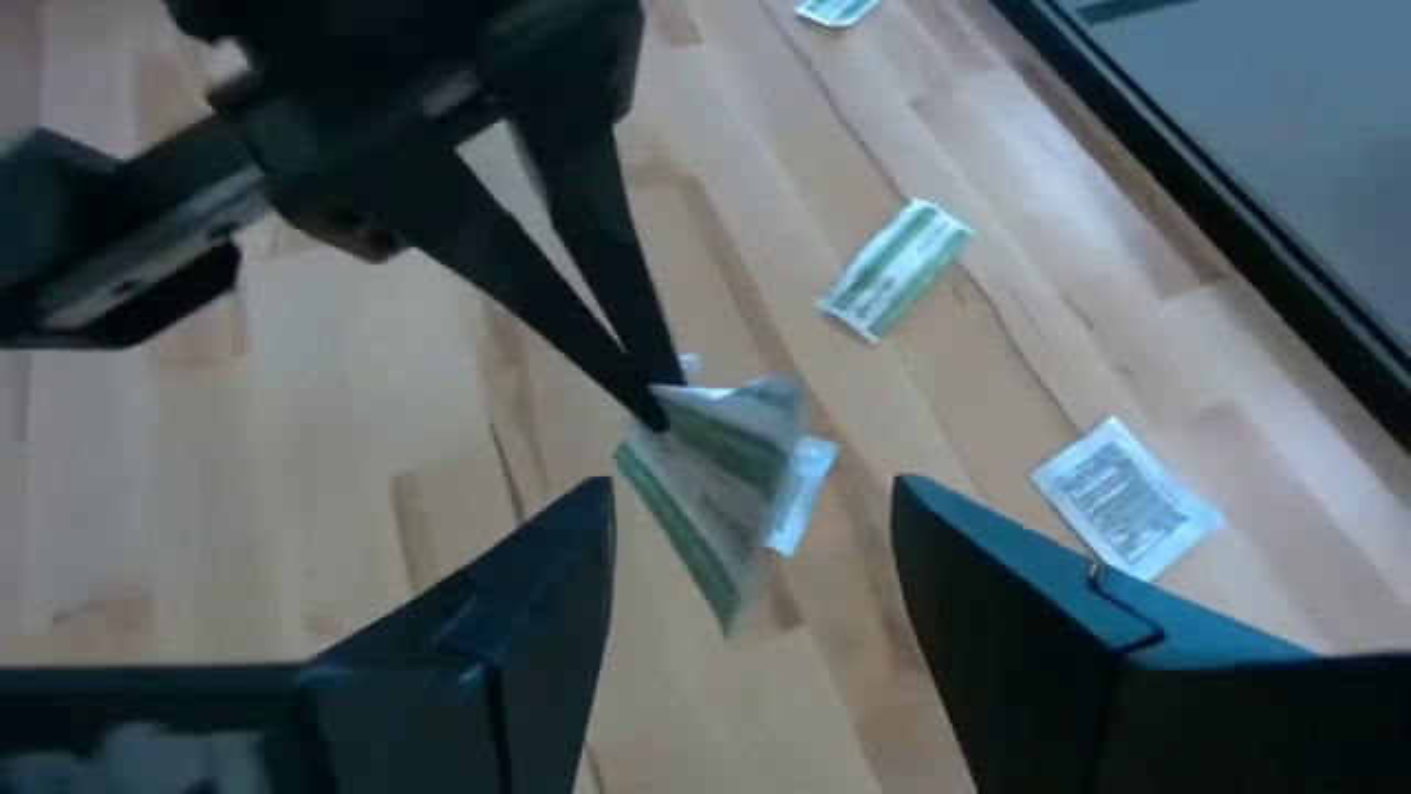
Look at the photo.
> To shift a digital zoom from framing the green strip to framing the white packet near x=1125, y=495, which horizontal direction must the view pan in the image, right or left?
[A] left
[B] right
B
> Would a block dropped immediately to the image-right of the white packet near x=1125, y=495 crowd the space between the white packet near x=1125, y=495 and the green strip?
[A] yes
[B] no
B
